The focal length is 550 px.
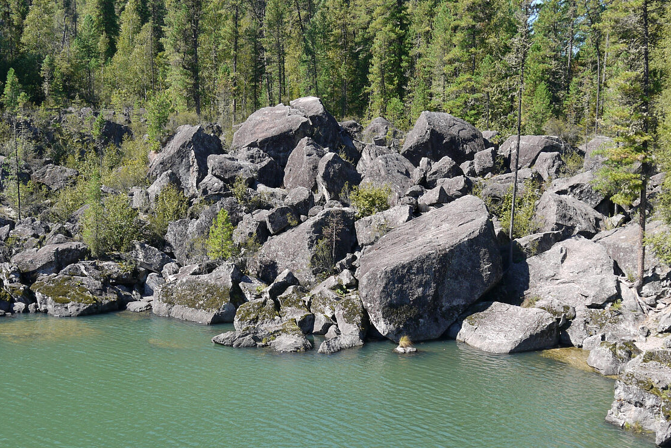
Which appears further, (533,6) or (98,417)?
(533,6)

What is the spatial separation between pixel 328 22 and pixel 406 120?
19354 millimetres

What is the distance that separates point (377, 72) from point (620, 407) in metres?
57.4

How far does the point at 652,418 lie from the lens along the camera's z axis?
2081 cm

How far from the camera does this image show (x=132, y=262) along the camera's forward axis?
4679cm

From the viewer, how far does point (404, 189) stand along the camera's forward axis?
50.7 metres

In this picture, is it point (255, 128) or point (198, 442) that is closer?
point (198, 442)

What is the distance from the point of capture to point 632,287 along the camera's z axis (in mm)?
34169

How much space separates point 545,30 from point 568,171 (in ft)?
92.2

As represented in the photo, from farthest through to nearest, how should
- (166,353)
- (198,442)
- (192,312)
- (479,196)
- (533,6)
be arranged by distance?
1. (533,6)
2. (479,196)
3. (192,312)
4. (166,353)
5. (198,442)

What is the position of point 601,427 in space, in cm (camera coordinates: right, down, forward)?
(1036, 797, 2138)

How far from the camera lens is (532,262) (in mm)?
37535

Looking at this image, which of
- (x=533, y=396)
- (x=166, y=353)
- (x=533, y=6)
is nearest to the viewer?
(x=533, y=396)

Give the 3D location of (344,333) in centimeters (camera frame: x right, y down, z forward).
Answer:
(54, 691, 3403)

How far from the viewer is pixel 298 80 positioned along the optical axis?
3078 inches

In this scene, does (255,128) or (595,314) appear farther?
(255,128)

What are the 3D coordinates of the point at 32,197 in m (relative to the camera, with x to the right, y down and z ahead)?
(-33.24, -2.88, 59.01)

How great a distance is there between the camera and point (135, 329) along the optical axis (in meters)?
36.9

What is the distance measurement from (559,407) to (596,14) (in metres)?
57.0

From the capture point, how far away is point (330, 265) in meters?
42.1

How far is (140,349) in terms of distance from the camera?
3215 cm

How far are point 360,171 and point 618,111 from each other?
25473mm

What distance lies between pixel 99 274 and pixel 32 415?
23792mm
